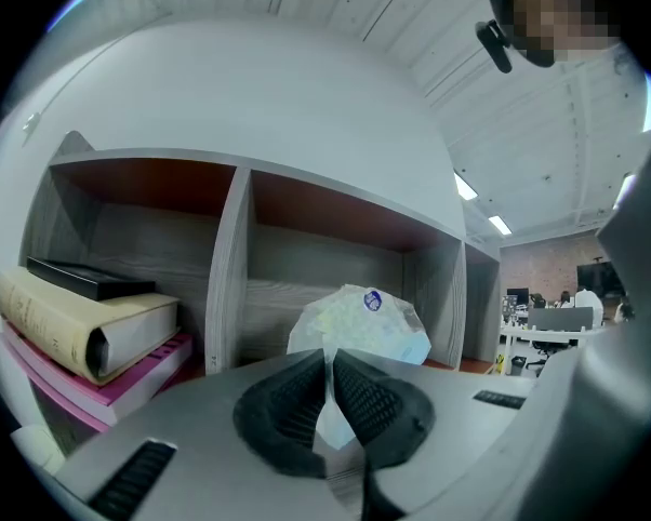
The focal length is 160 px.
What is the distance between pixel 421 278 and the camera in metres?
0.283

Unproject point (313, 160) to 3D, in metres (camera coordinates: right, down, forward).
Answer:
(-0.026, -0.199, 0.295)

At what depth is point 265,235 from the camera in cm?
24.1

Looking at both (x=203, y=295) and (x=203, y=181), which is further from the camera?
(x=203, y=295)

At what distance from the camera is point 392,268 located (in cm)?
31.9

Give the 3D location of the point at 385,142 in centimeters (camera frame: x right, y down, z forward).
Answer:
(16.5, -33.6, 38.4)

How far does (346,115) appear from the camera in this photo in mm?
351

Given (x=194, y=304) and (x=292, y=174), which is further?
(x=194, y=304)

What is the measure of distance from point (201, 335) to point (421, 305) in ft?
1.208

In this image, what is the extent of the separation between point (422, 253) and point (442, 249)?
4.5 cm

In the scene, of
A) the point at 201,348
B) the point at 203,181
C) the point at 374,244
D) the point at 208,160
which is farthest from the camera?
the point at 374,244

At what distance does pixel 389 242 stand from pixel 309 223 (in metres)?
0.147

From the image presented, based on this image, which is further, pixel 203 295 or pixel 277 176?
pixel 203 295

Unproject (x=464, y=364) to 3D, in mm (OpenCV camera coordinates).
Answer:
(355, 269, 293)

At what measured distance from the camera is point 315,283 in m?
0.260

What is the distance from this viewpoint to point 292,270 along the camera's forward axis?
9.84 inches

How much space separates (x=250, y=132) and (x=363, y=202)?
11.33 inches

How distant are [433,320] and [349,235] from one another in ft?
0.691

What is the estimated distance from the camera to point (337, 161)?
1.033 ft

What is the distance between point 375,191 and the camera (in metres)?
0.338

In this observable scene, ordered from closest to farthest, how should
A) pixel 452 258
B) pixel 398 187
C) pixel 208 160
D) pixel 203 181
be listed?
pixel 208 160
pixel 203 181
pixel 452 258
pixel 398 187

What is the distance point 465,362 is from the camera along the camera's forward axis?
0.304 metres

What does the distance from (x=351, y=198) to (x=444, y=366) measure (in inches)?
11.20
